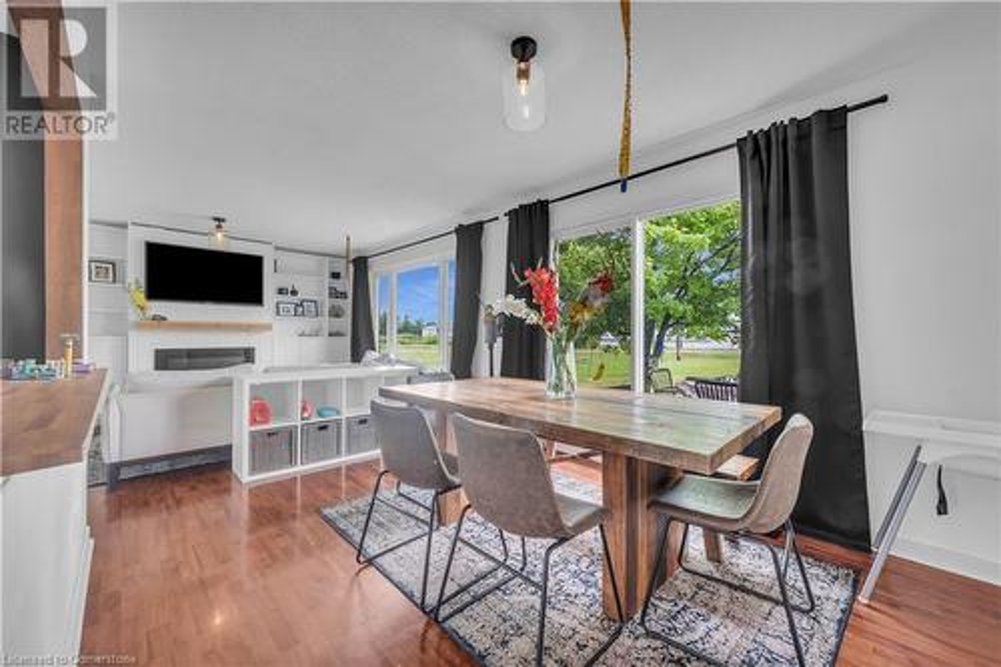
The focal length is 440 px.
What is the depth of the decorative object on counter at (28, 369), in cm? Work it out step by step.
Edges: (0, 369), (63, 369)
Real size ≈ 26.0 cm
Size in pixels = 63 - 0 = 63 px
Depth = focal length * real size / size in pixels = 440 * 26.0 / 63 = 181.6 cm
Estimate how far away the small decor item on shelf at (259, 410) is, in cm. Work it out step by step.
Edges: (260, 397), (260, 426)
Real size ≈ 21.1 cm
Size in pixels = 426 - 397 = 29 px
Depth = focal length * real size / size in pixels = 440 * 21.1 / 29 = 320.1 cm
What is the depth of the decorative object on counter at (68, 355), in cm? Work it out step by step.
Edges: (68, 332), (68, 377)
Real size ≈ 20.5 cm
Size in pixels = 377 - 332 = 45 px
Depth = focal length * real size / size in pixels = 440 * 20.5 / 45 = 200.4 cm
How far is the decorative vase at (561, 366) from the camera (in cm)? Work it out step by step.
Edges: (559, 336), (559, 398)
Real size ≈ 31.8 cm
Size in pixels = 398 - 336 = 62 px
Depth = focal length * real size / size in pixels = 440 * 31.8 / 62 = 225.7 cm
